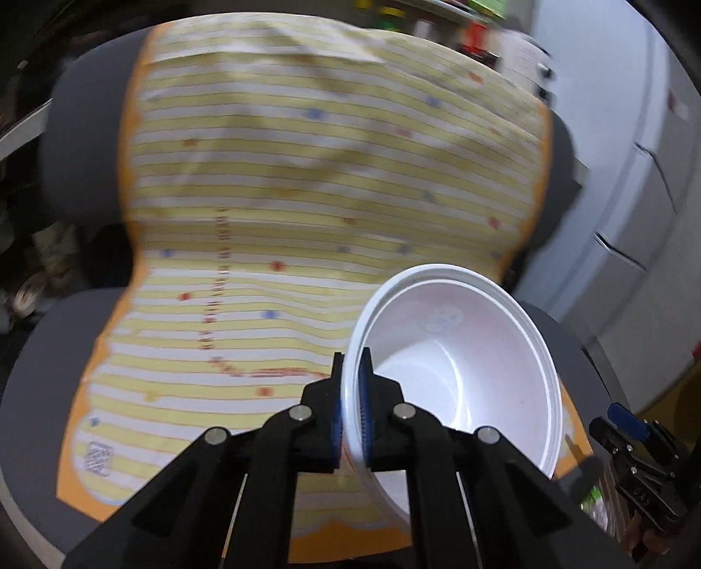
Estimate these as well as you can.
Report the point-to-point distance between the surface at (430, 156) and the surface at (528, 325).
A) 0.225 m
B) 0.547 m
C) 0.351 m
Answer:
A
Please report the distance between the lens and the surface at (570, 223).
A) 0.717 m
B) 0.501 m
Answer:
B
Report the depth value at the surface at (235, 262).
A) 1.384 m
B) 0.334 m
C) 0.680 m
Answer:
B
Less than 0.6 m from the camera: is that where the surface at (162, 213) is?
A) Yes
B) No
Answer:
A
